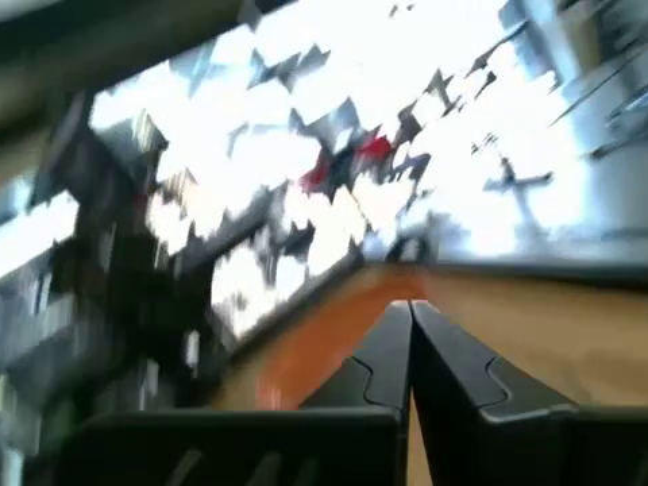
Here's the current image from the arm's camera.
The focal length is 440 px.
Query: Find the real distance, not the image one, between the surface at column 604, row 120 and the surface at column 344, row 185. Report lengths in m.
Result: Close to 2.17 m.
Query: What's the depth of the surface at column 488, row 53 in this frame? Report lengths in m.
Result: Roughly 3.88 m.
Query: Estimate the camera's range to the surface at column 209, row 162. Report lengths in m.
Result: Somewhere near 3.35 m.
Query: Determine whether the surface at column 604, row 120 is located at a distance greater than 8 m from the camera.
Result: No.
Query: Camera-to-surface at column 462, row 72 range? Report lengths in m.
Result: Roughly 3.81 m from the viewpoint.
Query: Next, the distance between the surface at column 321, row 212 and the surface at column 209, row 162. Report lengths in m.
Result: I'd say 0.91 m.
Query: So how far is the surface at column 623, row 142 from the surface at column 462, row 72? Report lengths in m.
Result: Approximately 1.50 m.
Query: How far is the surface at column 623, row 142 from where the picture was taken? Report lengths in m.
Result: About 2.93 m.
